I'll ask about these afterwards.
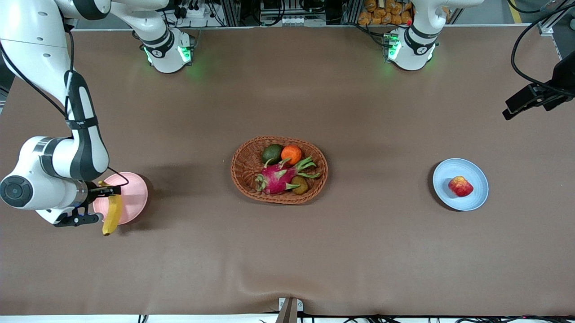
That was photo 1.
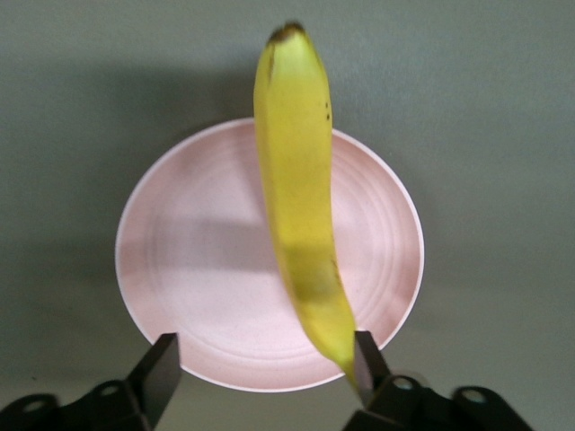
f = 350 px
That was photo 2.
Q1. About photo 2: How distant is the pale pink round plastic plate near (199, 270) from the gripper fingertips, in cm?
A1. 9.1

